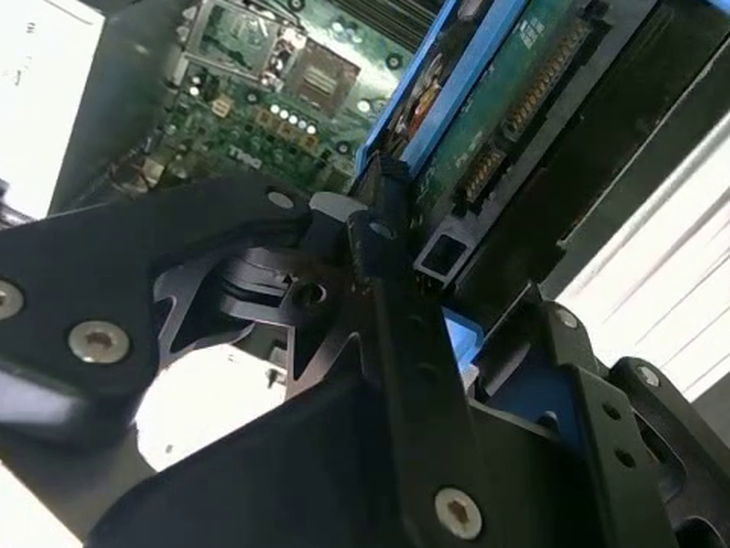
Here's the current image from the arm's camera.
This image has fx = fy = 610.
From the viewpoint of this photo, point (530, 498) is 8.1 centimetres away.
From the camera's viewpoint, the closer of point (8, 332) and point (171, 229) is point (8, 332).
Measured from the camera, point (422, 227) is 13.3 centimetres away.
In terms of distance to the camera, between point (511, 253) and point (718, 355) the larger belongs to point (718, 355).
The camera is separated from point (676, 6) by 9.8 centimetres.
